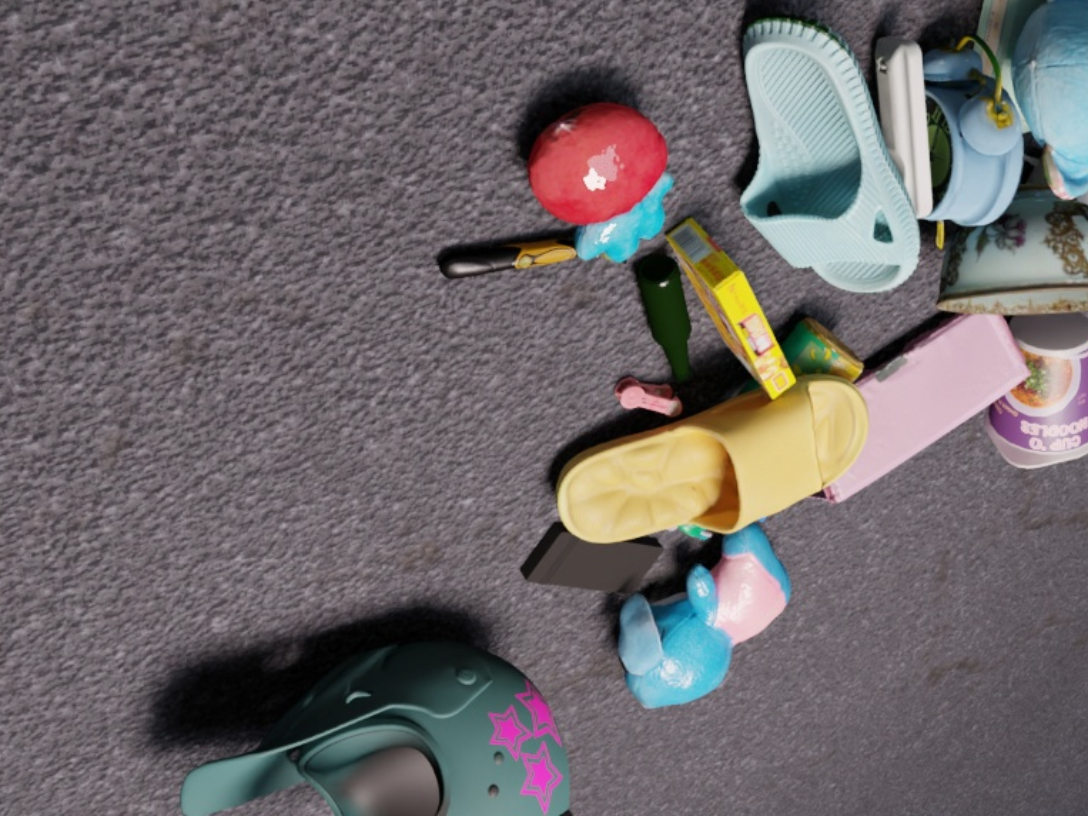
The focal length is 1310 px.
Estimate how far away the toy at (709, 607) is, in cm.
124.5
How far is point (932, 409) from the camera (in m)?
1.20
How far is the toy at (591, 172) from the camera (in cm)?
86.4
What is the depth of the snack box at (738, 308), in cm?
100.1
